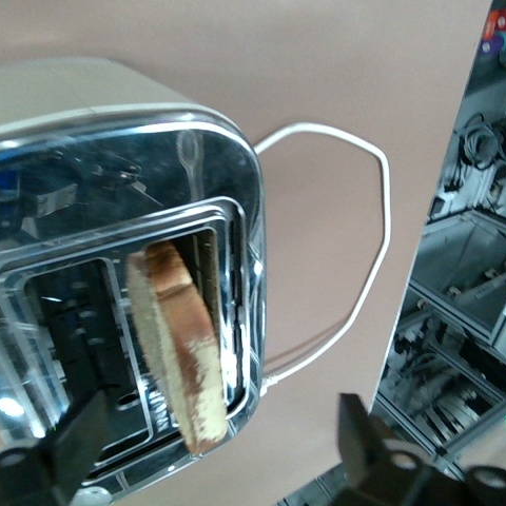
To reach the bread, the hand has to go left.
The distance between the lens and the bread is 181 mm.
